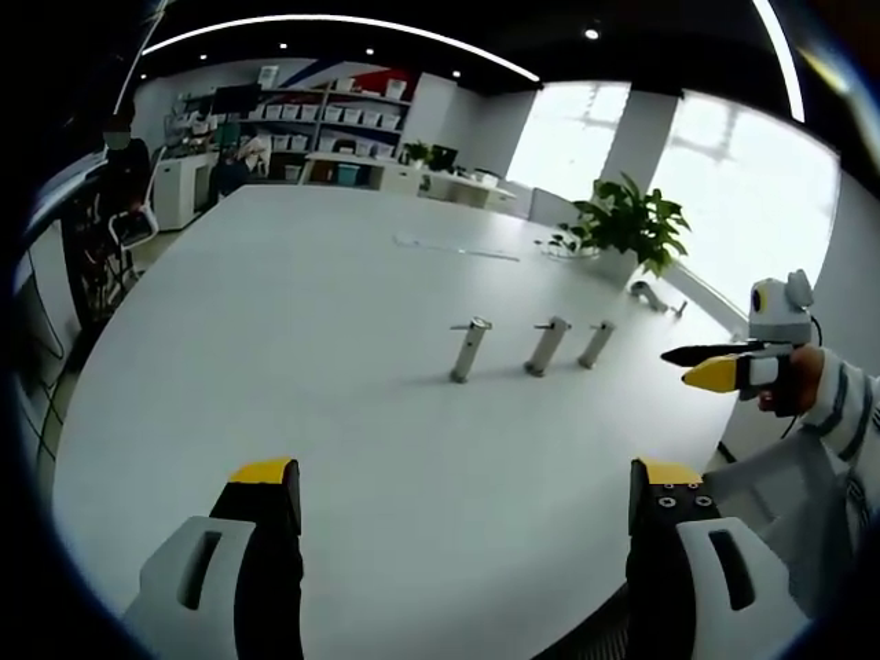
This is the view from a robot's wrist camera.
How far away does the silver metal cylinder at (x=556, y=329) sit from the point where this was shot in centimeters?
28.0
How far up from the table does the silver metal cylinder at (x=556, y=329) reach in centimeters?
6.5
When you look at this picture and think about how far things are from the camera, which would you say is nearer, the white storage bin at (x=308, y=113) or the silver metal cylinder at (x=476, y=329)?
silver metal cylinder
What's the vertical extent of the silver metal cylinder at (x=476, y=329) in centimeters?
6.3
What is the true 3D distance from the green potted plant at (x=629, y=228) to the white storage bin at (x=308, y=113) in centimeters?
518.5
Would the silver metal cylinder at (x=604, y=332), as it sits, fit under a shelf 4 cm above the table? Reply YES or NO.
NO
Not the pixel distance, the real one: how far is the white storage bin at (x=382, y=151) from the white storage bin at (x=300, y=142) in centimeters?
150.6
